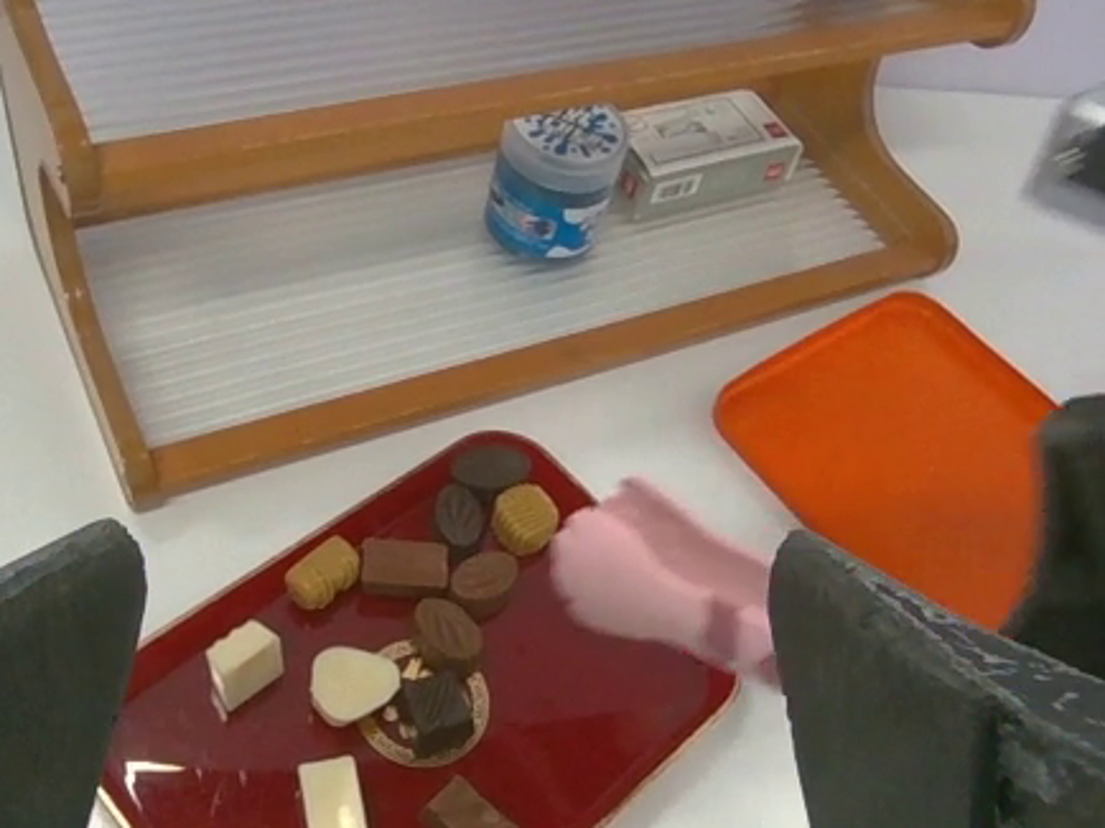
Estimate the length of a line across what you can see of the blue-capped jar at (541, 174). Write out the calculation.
Actual size ≈ 6.0 cm
Edge pixels: (497, 164), (611, 191)
Size in the image = sqrt((611 - 497)^2 + (191 - 164)^2) = 117 px
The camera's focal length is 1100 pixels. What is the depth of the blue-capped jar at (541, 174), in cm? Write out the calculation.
Depth = focal length * actual size / size in the image = 1100 * 6.0 / 117 = 56.4 cm
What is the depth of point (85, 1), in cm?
44.8
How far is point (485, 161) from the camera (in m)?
0.656
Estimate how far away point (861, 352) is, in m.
0.621
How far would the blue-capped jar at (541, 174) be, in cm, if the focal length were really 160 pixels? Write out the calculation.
Depth = focal length * actual size / size in the image = 160 * 6.0 / 117 = 8.2 cm
